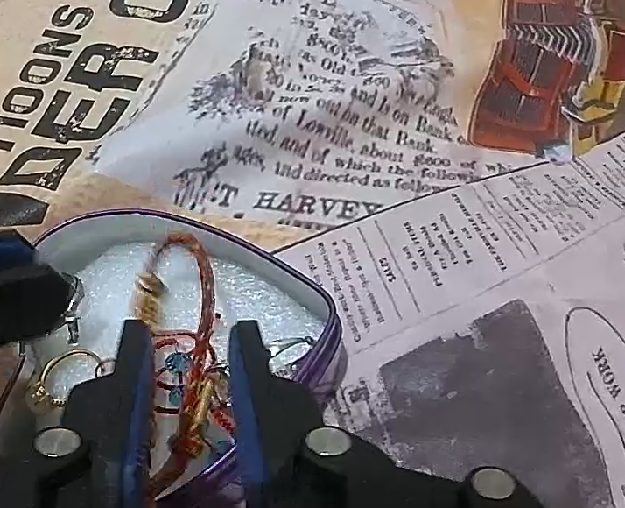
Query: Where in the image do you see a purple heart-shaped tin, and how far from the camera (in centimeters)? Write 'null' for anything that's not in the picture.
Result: (x=326, y=328), 13.7 centimeters
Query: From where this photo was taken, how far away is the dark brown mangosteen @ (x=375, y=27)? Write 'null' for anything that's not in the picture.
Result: null
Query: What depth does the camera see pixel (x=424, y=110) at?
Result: 23.5 centimeters
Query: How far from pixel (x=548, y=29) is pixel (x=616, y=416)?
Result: 23.9 centimeters
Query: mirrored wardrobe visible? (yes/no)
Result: No
